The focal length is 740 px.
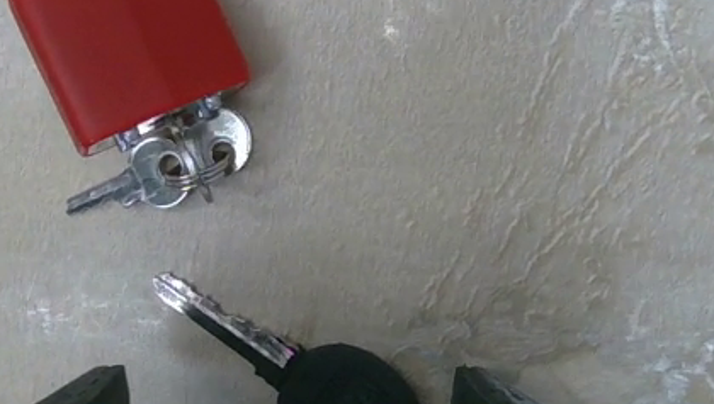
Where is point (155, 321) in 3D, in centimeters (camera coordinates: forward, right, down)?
(16.1, -4.5, 2.7)

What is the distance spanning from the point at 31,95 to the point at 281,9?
5.8 centimetres

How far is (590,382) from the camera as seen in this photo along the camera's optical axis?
148 mm

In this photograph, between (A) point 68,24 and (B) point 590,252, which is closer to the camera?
(A) point 68,24

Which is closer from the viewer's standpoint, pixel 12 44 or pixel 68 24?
pixel 68 24

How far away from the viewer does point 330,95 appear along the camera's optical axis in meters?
0.146

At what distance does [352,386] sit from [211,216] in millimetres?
46

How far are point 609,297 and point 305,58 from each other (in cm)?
7.5

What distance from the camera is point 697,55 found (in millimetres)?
135

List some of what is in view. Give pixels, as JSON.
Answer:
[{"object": "red block-shaped cable lock", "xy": [128, 33]}]

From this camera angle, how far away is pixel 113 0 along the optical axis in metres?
0.126

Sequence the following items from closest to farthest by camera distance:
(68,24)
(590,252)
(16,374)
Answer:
(68,24) → (590,252) → (16,374)

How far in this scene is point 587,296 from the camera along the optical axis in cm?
14.5

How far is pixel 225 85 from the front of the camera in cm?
13.3

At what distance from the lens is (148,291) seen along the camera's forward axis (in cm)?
16.0

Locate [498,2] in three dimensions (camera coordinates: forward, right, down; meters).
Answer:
(0.139, 0.025, -0.036)

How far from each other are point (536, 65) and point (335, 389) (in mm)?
74

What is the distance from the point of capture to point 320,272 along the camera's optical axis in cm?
15.3
